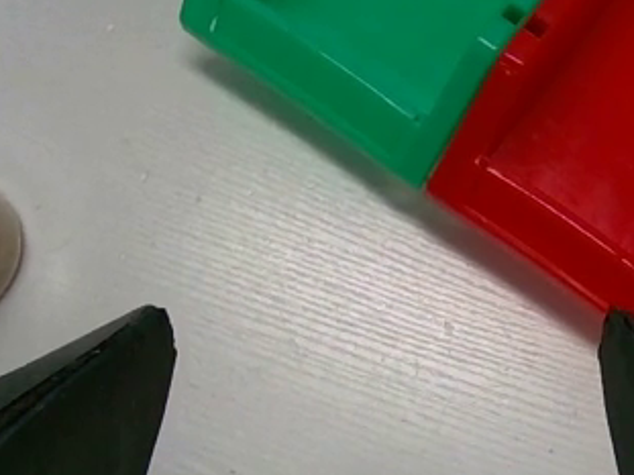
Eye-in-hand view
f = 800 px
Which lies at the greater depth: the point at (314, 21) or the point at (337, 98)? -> I think the point at (314, 21).
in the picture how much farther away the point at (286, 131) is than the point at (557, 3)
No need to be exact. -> The point at (286, 131) is farther by 0.08 m.
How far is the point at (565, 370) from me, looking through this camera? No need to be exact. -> 0.31 m, roughly.
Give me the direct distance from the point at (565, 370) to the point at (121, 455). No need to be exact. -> That's roughly 0.22 m.
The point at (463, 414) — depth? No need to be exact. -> Its depth is about 0.31 m.
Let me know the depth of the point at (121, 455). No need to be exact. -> Somewhere near 0.13 m.
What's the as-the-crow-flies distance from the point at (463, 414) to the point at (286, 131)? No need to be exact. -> My estimate is 0.14 m.
